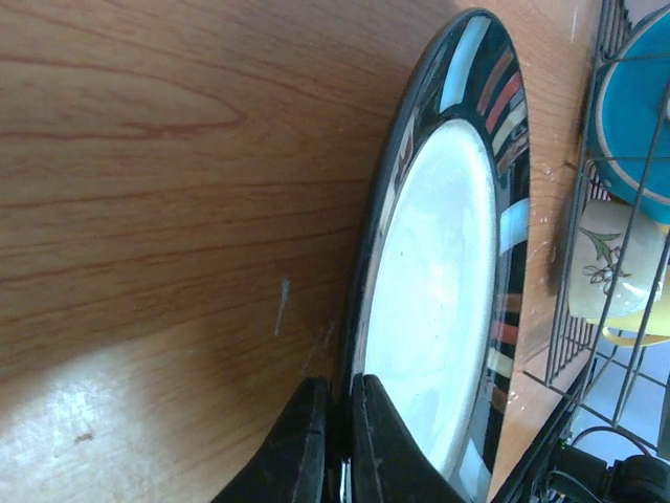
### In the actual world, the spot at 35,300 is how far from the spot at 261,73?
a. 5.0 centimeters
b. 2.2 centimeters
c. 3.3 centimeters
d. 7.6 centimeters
d

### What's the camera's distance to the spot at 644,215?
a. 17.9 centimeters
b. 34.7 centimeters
b

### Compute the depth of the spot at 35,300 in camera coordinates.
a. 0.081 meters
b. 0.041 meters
a

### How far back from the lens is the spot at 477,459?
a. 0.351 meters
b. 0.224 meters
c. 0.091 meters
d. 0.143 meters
b

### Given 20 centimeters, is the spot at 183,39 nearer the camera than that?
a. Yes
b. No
a

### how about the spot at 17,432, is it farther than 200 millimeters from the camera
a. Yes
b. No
b

